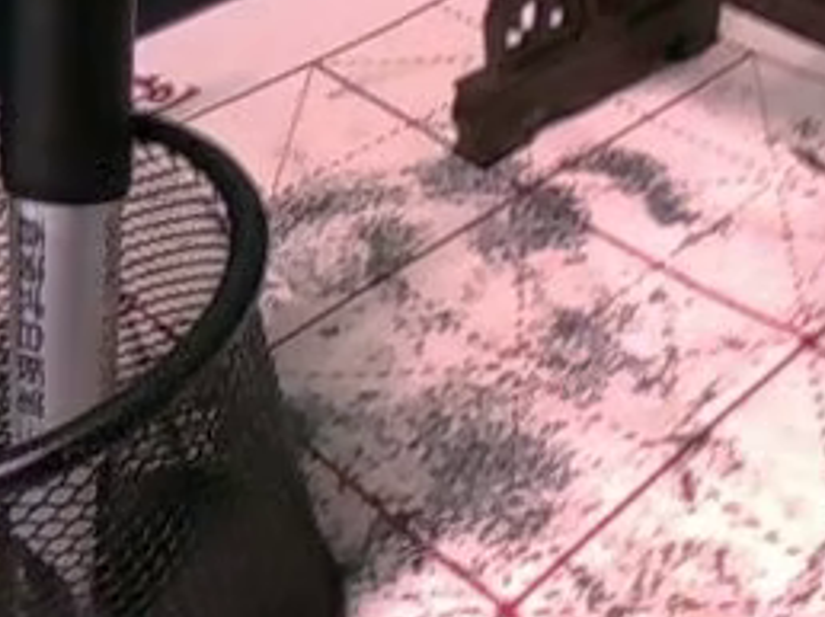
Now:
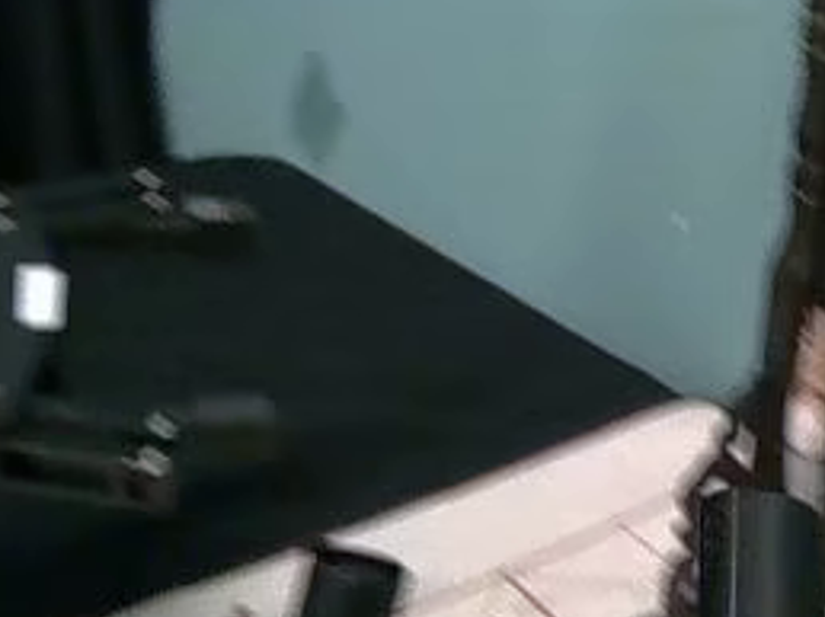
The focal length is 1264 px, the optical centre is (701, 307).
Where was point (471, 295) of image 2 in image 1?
out of view
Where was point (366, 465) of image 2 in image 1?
out of view
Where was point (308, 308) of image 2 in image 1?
out of view
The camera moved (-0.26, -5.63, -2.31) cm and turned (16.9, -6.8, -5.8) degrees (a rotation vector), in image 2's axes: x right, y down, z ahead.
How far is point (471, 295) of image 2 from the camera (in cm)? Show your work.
In image 1: out of view, so can't triangulate
Depth by eye ≈ 58.4 cm
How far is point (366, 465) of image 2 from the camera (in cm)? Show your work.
In image 1: out of view, so can't triangulate
Depth by eye ≈ 46.7 cm
